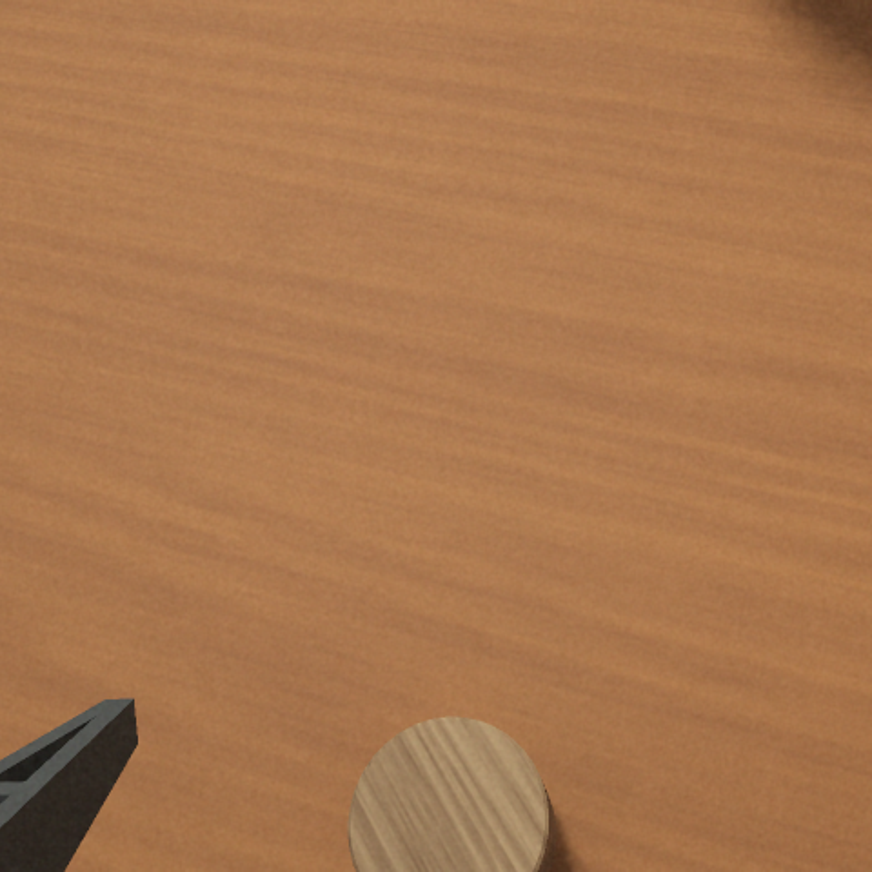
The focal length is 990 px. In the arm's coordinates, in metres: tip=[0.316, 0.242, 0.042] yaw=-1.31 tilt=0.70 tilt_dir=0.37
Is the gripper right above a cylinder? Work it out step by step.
Cylinder: pixel (451, 803)
Spot straight below the gripper: (541, 778)
Offset right in the picture ≈ -0.012 m
Offset up in the picture ≈ -0.006 m
Picture right, in the arm's axes = (cos(yaw), sin(yaw)) = (cos(-1.31), sin(-1.31)) = (0.258, -0.966)
Picture up, in the arm's axes = (-sin(yaw), cos(yaw)) = (0.966, 0.258)
Move = offset right · picture right + offset up · picture up = -0.012 · (0.258, -0.966) + (-0.006) · (0.966, 0.258) = (-0.009, 0.010) m
New position = tip + move = (0.316, 0.242) + (-0.009, 0.010) = (0.307, 0.252) m
Length of the move = √((-0.009)² + 0.010²) = 0.013 m
Lined up (within 0.02 m)? 0.013 < 0.02, so yes
